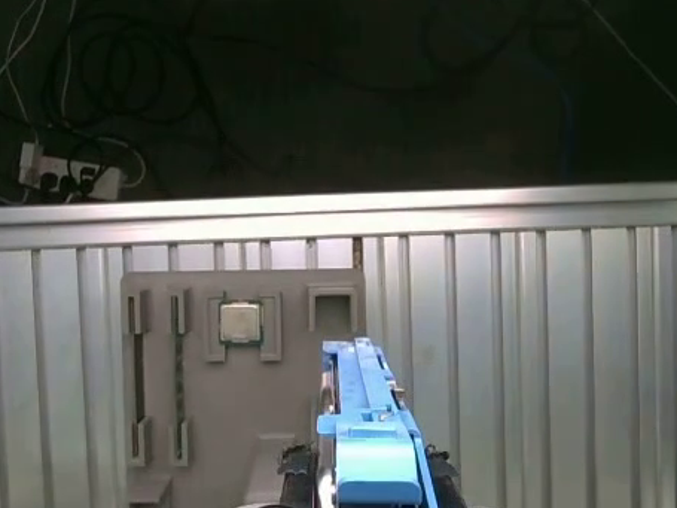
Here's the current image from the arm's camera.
the grey fixture plate at x=289, y=397 distance from lens ... 0.50 m
camera range to the disk at x=368, y=452 ... 0.12 m
distance from camera to the spot at x=490, y=30 ... 1.32 m
the ribbed metal table at x=557, y=337 depth (from camera) ... 0.52 m
d_depth(the dark floor at x=289, y=39, the processor chip at x=237, y=324) ... 0.83 m
Euclidean distance the dark floor at x=289, y=39 to the disk at x=368, y=452 ... 1.30 m
